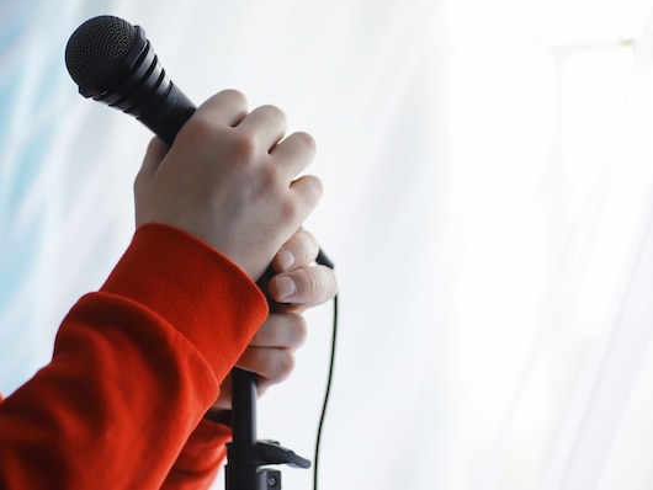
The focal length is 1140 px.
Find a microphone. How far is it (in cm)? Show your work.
Pixel: (131, 78)
Opposite edges: (77, 28), (333, 267)
Size in pixels = sqrt((333 - 77)^2 + (267 - 28)^2) = 350 px
Real size ≈ 18.8 cm
Distance = focal length * real size / size in pixels = 1140 * 18.8 / 350 = 61.2 cm
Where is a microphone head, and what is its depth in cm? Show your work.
Pixel: (102, 53)
Opposite edges: (75, 83), (129, 24)
Size in pixels = sqrt((129 - 75)^2 + (83 - 24)^2) = 80 px
Real size ≈ 4.3 cm
Distance = focal length * real size / size in pixels = 1140 * 4.3 / 80 = 61.3 cm
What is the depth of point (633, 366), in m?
0.799
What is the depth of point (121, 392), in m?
0.549
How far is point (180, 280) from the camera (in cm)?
57.7
